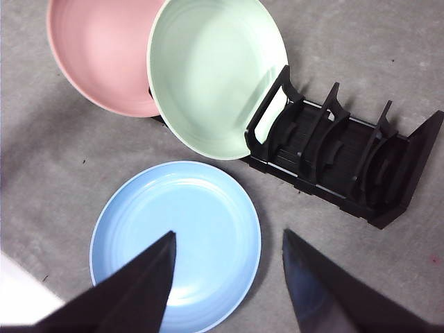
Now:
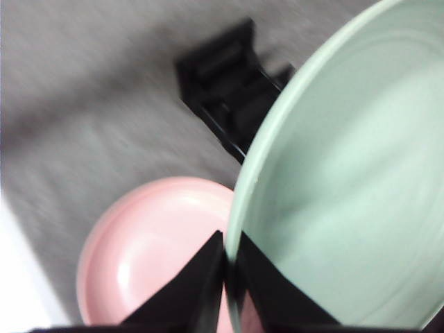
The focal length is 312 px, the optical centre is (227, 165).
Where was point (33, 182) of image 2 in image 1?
[19, 225]
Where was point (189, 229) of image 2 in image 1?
[166, 205]
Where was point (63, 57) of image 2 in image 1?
[6, 114]
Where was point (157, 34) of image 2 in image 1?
hidden
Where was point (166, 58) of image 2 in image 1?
hidden
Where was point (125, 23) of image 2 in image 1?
[48, 64]
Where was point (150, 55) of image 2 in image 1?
hidden
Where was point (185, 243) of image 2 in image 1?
[167, 217]
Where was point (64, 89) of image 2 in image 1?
[16, 139]
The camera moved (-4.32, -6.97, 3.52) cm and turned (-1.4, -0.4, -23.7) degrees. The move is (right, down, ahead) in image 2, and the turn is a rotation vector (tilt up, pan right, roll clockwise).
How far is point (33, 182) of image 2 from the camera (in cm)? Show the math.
Match in image 1: (19, 225)
Lens distortion: small
Without the rotation = (19, 225) rotated by (1.4, 0.4, 23.7) degrees = (17, 130)
Parallax in y = 130 - 182 = -52 px
Pixels from centre = 130 - 165 = -35 px
Depth = (focal length * move down - pixels from centre * move ahead) / parallax = (312 * (-6.97) - (-35) * 3.52) / (-52) = (-2174.64 - (-123.2)) / (-52) = -2051.44 / (-52) = 39.5 cm
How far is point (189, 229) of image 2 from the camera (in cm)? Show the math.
Match in image 1: (166, 205)
Lens distortion: small
Without the rotation = (166, 205) rotated by (1.4, 0.4, 23.7) degrees = (159, 170)
Parallax in y = 170 - 229 = -59 px
Pixels from centre = 170 - 165 = 5 px
Depth = (focal length * move down - pixels from centre * move ahead) / parallax = (312 * (-6.97) - 5 * 3.52) / (-59) = (-2174.64 - 17.6) / (-59) = -2192.24 / (-59) = 37.2 cm
